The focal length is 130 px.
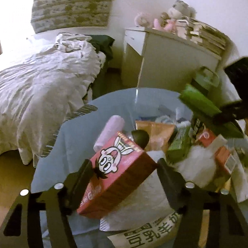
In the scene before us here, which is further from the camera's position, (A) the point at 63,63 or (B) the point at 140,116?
(A) the point at 63,63

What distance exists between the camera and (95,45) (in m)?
1.15

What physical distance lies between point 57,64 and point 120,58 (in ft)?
4.07

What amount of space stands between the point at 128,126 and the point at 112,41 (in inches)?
63.33

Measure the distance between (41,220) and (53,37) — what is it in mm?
2099

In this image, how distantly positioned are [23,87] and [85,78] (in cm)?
32.0

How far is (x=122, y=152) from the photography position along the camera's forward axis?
104mm

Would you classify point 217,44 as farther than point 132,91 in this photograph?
Yes

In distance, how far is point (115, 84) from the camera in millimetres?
1524

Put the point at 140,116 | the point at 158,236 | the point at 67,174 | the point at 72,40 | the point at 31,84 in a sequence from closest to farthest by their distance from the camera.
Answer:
the point at 158,236
the point at 67,174
the point at 140,116
the point at 31,84
the point at 72,40

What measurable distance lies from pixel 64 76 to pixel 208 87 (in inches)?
29.38

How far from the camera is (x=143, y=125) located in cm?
20.5

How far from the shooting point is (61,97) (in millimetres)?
399

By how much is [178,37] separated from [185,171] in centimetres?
73.8

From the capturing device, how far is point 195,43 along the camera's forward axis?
1.888ft

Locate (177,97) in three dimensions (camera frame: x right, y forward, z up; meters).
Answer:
(0.166, 0.367, 0.086)

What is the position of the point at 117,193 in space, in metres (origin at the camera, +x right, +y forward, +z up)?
(-0.005, 0.095, -0.058)

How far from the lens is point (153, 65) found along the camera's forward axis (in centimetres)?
69.5

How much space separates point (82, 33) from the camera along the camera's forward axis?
138.1cm

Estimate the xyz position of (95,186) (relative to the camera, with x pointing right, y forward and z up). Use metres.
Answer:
(-0.025, 0.098, -0.054)

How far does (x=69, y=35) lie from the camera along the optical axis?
1191mm

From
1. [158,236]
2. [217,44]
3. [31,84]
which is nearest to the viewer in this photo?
[158,236]

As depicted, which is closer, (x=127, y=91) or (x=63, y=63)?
(x=127, y=91)
